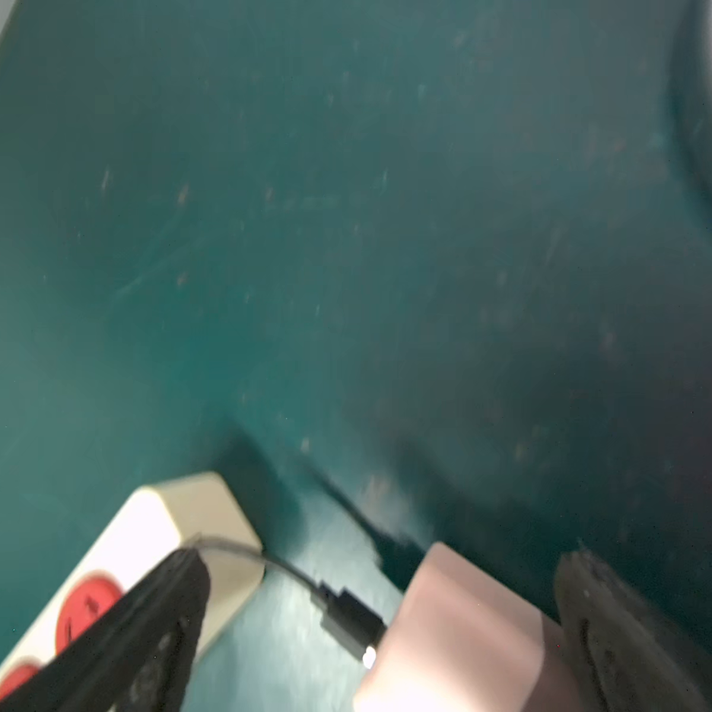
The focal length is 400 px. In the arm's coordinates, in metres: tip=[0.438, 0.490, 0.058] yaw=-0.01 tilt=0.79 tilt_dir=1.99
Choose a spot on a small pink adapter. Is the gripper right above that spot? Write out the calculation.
Small pink adapter: pixel (457, 630)
Spot straight below the gripper: (421, 542)
Gap right in the image ≈ 0.019 m
Gap up in the image ≈ -0.009 m
Image right, in the arm's axes = (cos(yaw), sin(yaw)) = (cos(-0.01), sin(-0.01)) = (1.000, -0.010)
Image up, in the arm's axes = (-sin(yaw), cos(yaw)) = (0.010, 1.000)
Move = gap right × image right + gap up × image up = 0.019 × (1.000, -0.010) + (-0.009) × (0.010, 1.000) = (0.019, -0.009) m
Goal = tip + move = (0.438, 0.490) + (0.019, -0.009) = (0.457, 0.481) m
Length of the move = √(0.019² + (-0.009)²) = 0.021 m
Lined up (within 0.02 m)? 0.021 ≥ 0.02, so no
